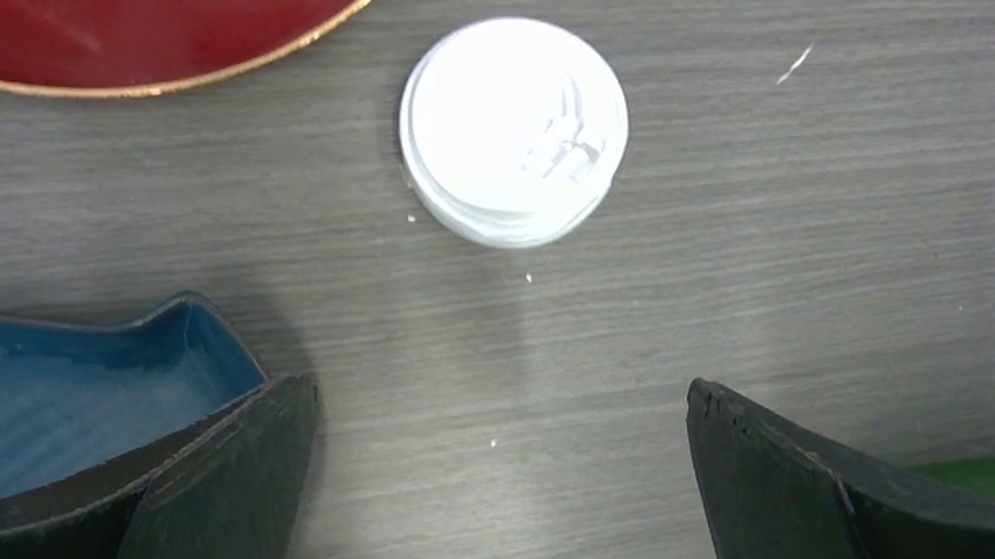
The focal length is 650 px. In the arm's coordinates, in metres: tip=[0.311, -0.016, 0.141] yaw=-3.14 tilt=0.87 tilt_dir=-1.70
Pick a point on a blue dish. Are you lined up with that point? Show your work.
Blue dish: pixel (87, 410)
Where the gripper would land if lowered straight down: (456, 353)
Gap right in the image ≈ -0.137 m
Gap up in the image ≈ -0.018 m
Image right, in the arm's axes = (cos(yaw), sin(yaw)) = (cos(-3.14), sin(-3.14)) = (-1.000, -0.002)
Image up, in the arm's axes = (-sin(yaw), cos(yaw)) = (0.002, -1.000)
Move = gap right × image right + gap up × image up = -0.137 × (-1.000, -0.002) + (-0.018) × (0.002, -1.000) = (0.137, 0.018) m
Goal = tip + move = (0.311, -0.016) + (0.137, 0.018) = (0.448, 0.002) m
Length of the move = √(0.137² + 0.018²) = 0.138 m
Lined up (within 0.02 m)? 0.138 ≥ 0.02, so no
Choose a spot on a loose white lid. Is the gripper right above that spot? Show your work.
Loose white lid: pixel (513, 131)
Where the gripper would land if lowered straight down: (456, 353)
Gap right in the image ≈ 0.019 m
Gap up in the image ≈ 0.087 m
Image right, in the arm's axes = (cos(yaw), sin(yaw)) = (cos(-3.14), sin(-3.14)) = (-1.000, -0.002)
Image up, in the arm's axes = (-sin(yaw), cos(yaw)) = (0.002, -1.000)
Move = gap right × image right + gap up × image up = 0.019 × (-1.000, -0.002) + 0.087 × (0.002, -1.000) = (-0.019, -0.087) m
Goal = tip + move = (0.311, -0.016) + (-0.019, -0.087) = (0.292, -0.103) m
Length of the move = √((-0.019)² + (-0.087)²) = 0.089 m
Lined up (within 0.02 m)? 0.089 ≥ 0.02, so no
